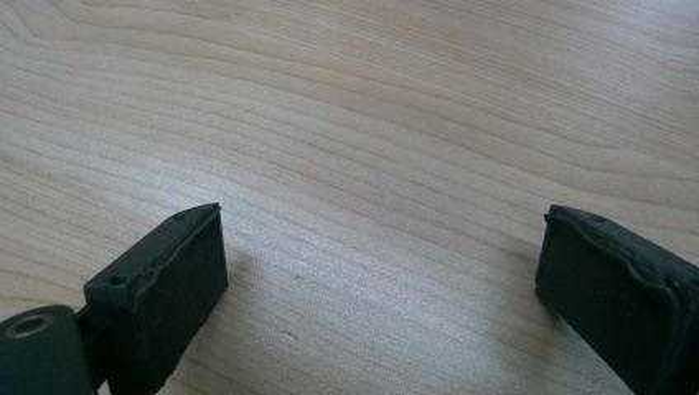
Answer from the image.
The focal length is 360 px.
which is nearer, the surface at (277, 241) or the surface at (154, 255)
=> surface at (154, 255)
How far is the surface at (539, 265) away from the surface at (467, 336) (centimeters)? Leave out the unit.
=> 2.6
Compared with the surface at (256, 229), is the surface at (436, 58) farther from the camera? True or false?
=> true
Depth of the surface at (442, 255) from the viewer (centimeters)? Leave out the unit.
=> 10.3
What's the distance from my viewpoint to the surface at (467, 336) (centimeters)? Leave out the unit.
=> 9.4
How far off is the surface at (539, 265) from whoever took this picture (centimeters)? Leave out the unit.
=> 8.5
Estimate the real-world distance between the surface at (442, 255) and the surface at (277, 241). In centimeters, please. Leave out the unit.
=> 4.8
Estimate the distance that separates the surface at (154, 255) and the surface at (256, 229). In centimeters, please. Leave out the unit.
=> 4.5
